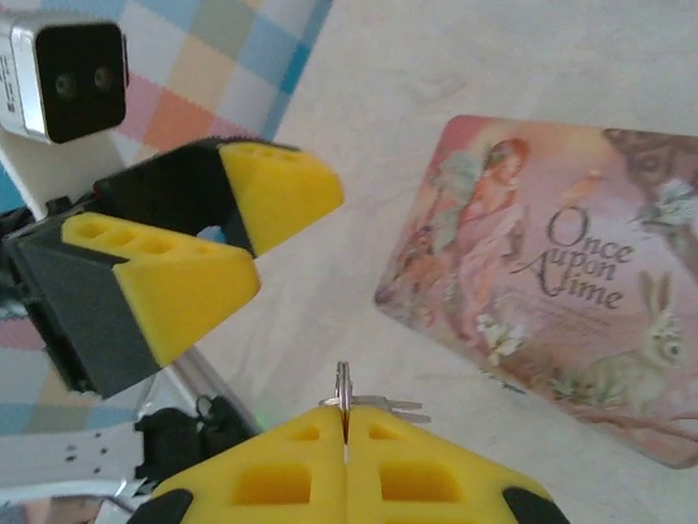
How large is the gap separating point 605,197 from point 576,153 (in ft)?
0.13

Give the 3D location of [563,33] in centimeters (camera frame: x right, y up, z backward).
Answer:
(20.2, 21.5, -46.1)

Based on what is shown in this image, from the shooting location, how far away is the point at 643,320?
284 mm

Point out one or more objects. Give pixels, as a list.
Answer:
- key (346, 395)

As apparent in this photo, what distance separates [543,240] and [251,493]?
0.31 metres

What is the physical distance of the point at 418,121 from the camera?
565 millimetres

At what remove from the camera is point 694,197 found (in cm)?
28.0

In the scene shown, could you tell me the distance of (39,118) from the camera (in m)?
0.17

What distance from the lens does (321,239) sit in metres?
0.63

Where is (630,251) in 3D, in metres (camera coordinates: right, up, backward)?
(0.167, 0.006, -0.296)

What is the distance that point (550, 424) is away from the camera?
0.39 m

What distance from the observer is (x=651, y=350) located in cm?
27.7

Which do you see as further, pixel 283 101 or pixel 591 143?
pixel 283 101

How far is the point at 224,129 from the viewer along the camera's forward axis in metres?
0.80

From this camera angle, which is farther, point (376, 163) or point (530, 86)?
point (376, 163)

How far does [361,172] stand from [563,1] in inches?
10.82

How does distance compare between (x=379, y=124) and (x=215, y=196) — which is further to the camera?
(x=379, y=124)

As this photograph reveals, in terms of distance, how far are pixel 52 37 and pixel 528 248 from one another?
29.5 centimetres
